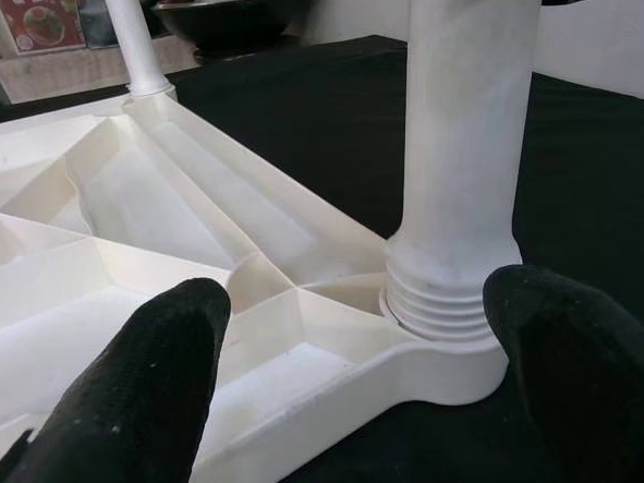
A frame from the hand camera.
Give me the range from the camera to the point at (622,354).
6.3 cm

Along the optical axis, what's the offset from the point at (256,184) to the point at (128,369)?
-26.8 cm

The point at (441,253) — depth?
16.6 cm

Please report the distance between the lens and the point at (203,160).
39.2 cm

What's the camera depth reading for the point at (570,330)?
7.1 cm

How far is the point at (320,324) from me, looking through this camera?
19.7 cm

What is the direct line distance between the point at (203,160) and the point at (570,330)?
36.2 cm

